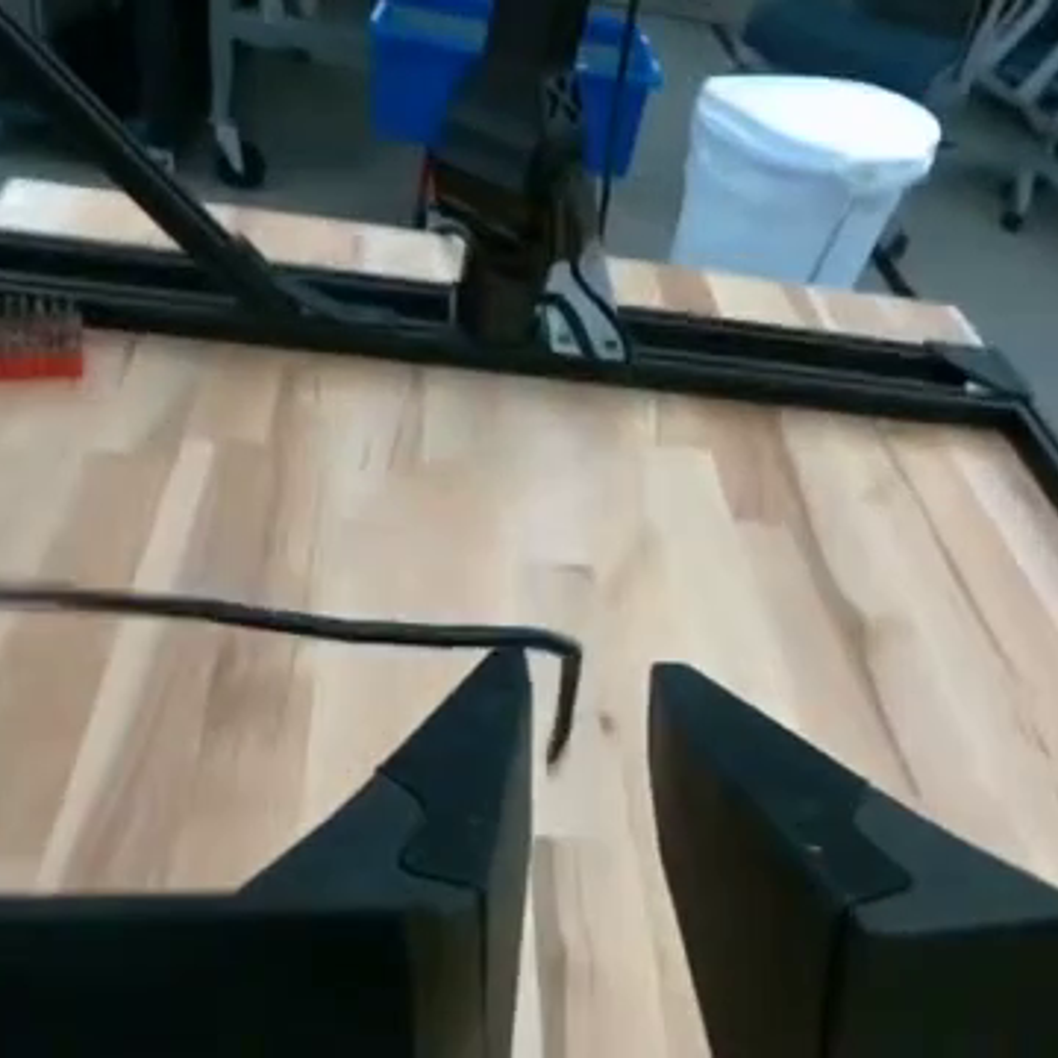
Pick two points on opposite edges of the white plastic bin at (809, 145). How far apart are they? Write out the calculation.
Actual size ≈ 37.3 cm
Edge pixels: (689, 160), (900, 195)
Apparent size = √((900 − 689)² + (195 − 160)²) = 214 px
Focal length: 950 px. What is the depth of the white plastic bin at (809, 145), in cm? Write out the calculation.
Distance from the camera = focal length × actual size ÷ apparent size = 950 × 37.3 ÷ 214 = 165.6 cm
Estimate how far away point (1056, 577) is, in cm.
55.2
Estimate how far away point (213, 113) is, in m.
2.310
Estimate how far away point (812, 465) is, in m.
0.595
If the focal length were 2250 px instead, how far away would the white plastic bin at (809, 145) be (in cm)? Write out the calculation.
Distance from the camera = focal length × actual size ÷ apparent size = 2250 × 37.3 ÷ 214 = 392.2 cm
